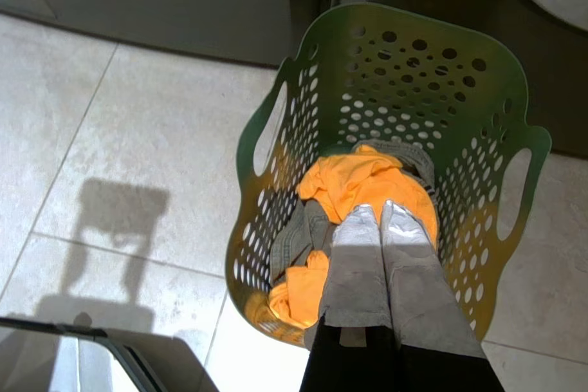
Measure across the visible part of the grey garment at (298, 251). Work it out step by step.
Real size: about 13.2 cm
Edges: (278, 284), (324, 211)
Size in the image = sqrt((324 - 278)^2 + (284 - 211)^2) = 86 px
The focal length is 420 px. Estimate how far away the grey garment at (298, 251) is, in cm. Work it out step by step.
Distance = focal length * real size / size in the image = 420 * 13.2 / 86 = 64.5 cm
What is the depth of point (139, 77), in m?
0.816
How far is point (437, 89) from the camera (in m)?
0.616
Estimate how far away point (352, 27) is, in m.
0.540
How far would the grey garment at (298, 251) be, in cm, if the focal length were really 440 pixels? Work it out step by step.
Distance = focal length * real size / size in the image = 440 * 13.2 / 86 = 67.5 cm
